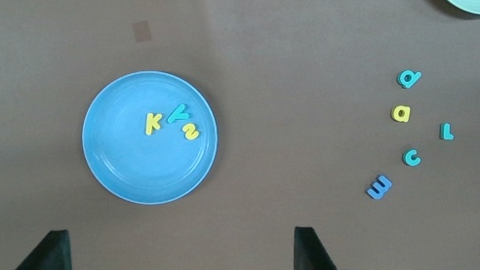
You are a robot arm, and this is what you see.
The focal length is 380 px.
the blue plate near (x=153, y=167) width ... 19.7 cm.
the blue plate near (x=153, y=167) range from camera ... 57.5 cm.
